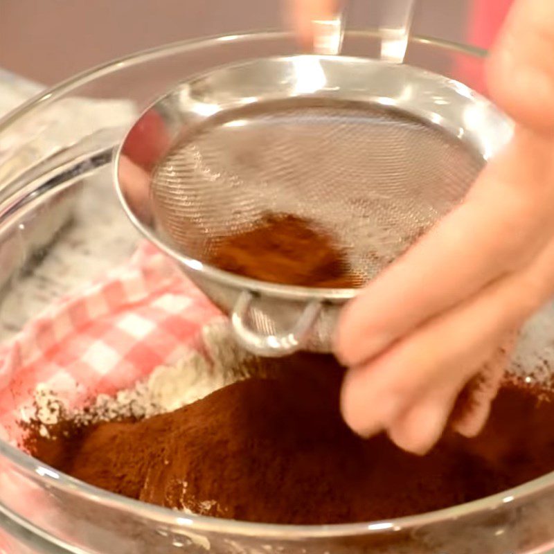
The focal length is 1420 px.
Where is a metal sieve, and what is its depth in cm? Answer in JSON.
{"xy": [307, 172], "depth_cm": 57.2}
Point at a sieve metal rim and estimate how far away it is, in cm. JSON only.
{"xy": [291, 85], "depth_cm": 57.2}
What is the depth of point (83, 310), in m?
0.61
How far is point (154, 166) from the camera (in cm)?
55.0
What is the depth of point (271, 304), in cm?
48.5
